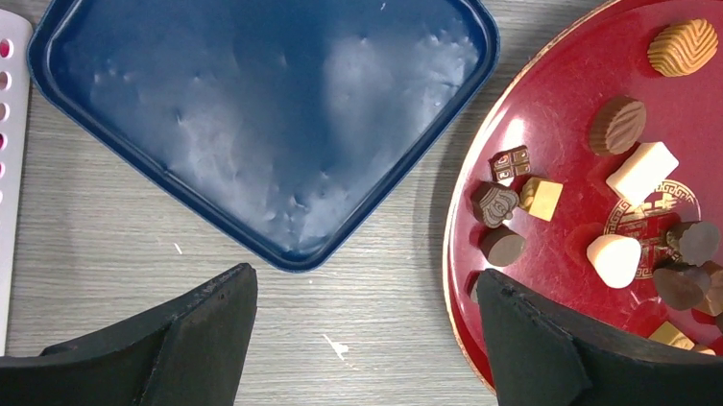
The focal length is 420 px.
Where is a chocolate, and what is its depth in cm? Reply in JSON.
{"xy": [619, 122], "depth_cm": 23.9}
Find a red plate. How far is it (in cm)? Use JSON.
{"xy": [712, 107], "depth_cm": 25.8}
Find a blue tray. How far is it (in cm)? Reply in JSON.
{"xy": [275, 98], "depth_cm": 23.0}
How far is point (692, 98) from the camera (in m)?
0.255
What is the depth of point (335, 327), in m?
0.279
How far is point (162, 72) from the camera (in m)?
0.221
